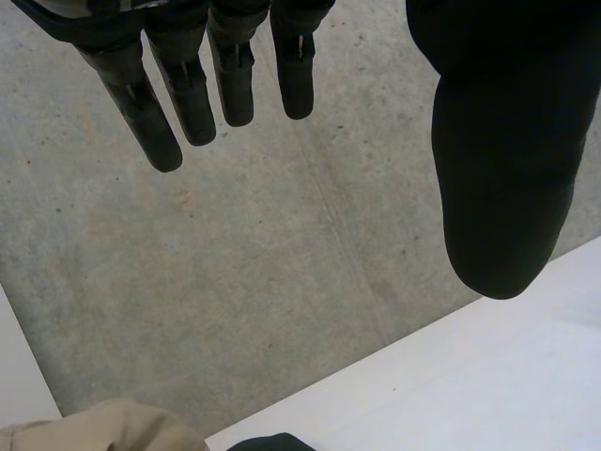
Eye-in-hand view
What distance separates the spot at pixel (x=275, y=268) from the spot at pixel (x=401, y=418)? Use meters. 0.323
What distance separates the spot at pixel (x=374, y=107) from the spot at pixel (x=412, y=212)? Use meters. 0.221
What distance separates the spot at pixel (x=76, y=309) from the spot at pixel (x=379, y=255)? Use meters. 0.552
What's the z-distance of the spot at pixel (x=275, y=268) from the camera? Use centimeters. 68.4
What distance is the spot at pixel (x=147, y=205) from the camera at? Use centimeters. 64.8
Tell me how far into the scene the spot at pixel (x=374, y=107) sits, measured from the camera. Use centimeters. 72.3
